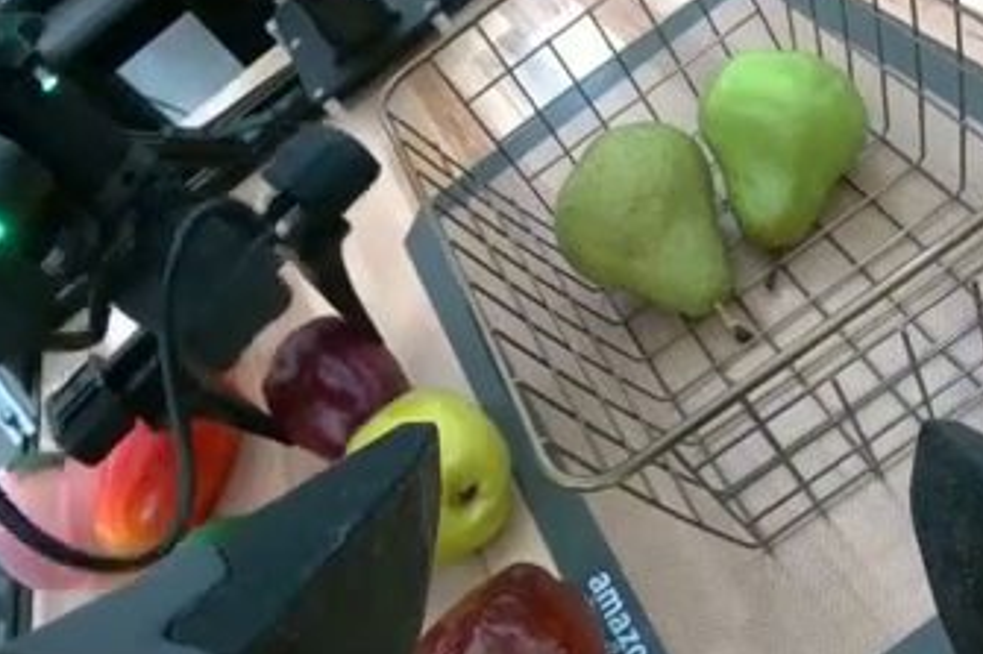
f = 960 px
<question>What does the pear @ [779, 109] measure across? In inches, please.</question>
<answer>Approx. 2.8 inches.</answer>
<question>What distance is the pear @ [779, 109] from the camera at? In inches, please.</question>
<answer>Approx. 16.7 inches.</answer>
